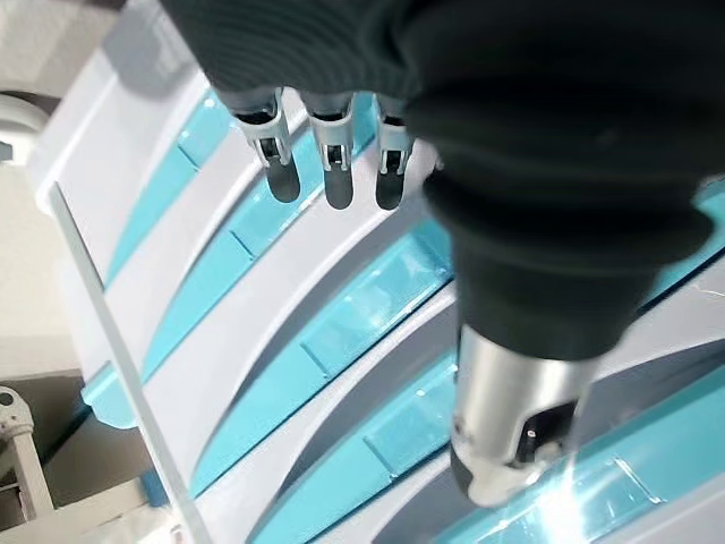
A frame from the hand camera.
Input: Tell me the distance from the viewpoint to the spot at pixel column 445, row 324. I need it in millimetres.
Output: 193 mm.
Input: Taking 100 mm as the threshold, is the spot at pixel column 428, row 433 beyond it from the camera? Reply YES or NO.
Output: YES.
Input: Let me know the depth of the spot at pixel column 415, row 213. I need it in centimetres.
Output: 20.9 cm.
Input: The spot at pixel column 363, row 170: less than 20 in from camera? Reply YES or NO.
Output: YES.
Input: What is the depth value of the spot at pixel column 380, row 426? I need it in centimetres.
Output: 20.3 cm.
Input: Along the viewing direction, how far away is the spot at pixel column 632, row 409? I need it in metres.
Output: 0.154 m.
